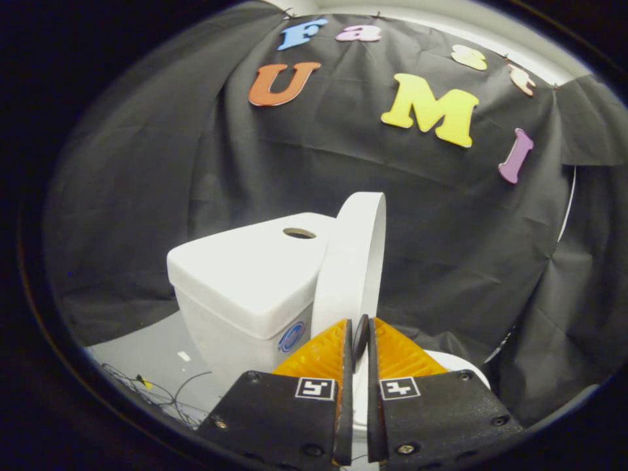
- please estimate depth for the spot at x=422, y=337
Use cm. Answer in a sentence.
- The spot at x=422, y=337 sits 96.6 centimeters from the camera.
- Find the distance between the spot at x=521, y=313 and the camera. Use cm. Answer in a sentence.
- The camera depth at the spot at x=521, y=313 is 61.5 centimeters.
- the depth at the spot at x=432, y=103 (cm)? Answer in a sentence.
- The estimated depth of the spot at x=432, y=103 from the camera is 59.5 centimeters.
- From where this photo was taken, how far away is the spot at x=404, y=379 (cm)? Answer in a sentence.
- In camera coordinates, the spot at x=404, y=379 has a depth of 5.9 centimeters.
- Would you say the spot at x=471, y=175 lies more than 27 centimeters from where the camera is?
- Yes
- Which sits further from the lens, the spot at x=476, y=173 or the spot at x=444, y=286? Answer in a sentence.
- Of the spot at x=444, y=286 and the spot at x=476, y=173, the one with the larger depth is the spot at x=444, y=286.
